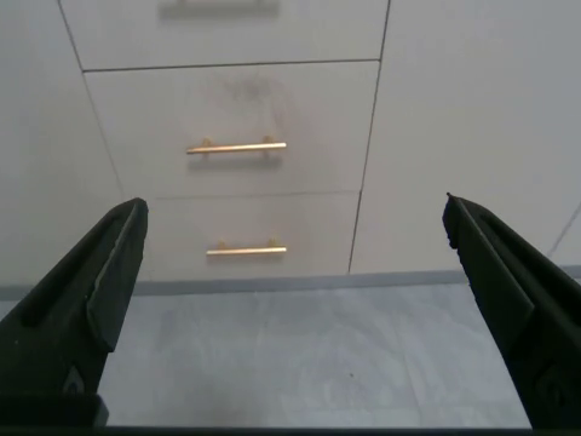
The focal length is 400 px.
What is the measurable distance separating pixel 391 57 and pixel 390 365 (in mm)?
545

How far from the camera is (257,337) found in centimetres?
79.2

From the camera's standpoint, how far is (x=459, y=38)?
52.3cm

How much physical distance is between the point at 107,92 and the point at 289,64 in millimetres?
248

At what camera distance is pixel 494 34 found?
20.65 inches

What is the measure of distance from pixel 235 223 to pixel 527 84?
49.8 centimetres

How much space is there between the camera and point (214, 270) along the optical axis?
800 mm

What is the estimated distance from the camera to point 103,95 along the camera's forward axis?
0.520 metres

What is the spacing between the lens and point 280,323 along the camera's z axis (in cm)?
81.3

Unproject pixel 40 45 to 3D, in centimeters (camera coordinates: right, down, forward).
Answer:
(-30.9, -21.4, 47.0)

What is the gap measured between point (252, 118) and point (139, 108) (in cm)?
15.7

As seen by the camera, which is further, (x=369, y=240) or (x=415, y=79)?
(x=369, y=240)

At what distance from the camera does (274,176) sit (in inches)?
25.32

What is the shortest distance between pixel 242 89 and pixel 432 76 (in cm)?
26.4

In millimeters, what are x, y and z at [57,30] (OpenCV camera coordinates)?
(-282, -227, 461)

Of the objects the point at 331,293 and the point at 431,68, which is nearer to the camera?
the point at 431,68

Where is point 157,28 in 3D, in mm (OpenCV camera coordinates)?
(-162, -231, 472)

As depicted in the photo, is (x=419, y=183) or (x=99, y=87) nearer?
(x=99, y=87)

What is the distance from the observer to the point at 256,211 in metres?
0.694

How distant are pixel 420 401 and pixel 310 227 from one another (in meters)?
0.369

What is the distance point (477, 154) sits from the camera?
65.7cm
